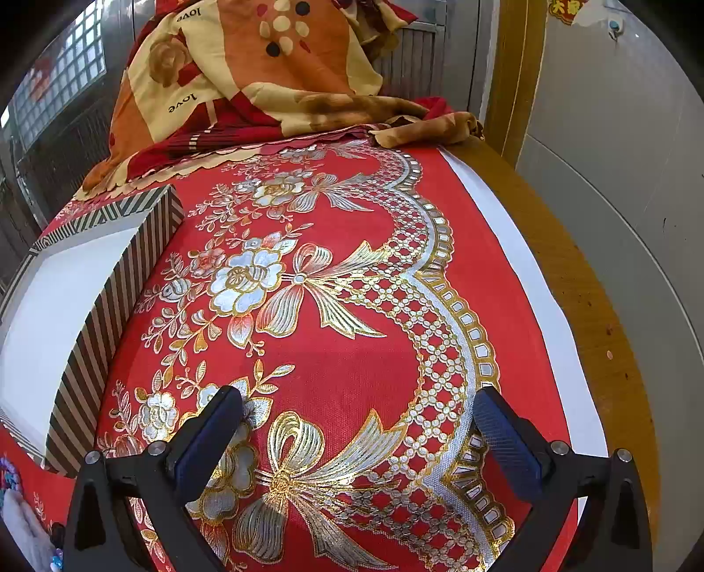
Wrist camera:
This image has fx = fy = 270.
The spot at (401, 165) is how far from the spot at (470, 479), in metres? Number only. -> 0.274
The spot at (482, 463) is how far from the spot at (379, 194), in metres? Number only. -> 0.204
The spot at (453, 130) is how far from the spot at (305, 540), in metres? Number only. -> 0.395
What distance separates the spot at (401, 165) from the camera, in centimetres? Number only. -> 24.9
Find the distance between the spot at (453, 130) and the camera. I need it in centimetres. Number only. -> 26.6
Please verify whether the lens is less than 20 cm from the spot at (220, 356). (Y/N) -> Y
